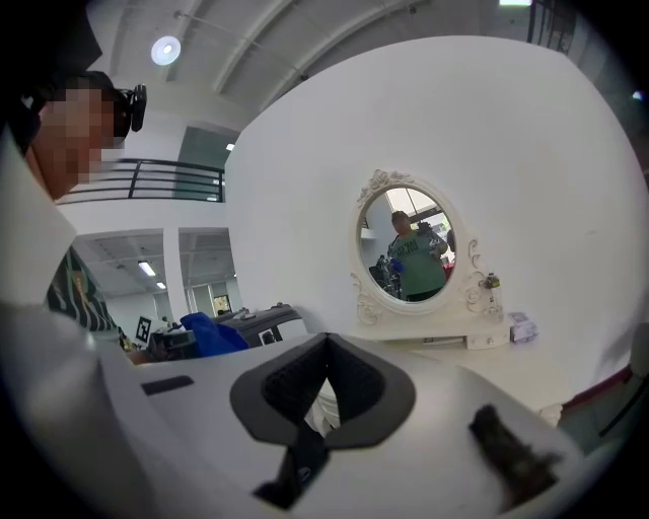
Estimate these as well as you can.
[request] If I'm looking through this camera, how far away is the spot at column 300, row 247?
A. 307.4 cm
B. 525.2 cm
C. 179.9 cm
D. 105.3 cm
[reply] D. 105.3 cm
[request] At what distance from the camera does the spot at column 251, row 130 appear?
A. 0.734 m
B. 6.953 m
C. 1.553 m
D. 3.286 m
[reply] C. 1.553 m
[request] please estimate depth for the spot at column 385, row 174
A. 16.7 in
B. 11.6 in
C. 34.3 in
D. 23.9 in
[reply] D. 23.9 in
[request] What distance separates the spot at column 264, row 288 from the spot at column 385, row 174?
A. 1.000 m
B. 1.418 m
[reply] B. 1.418 m
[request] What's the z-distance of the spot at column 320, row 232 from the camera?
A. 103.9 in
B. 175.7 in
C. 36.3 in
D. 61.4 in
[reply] C. 36.3 in
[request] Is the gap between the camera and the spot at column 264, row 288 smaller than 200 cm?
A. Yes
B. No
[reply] A. Yes
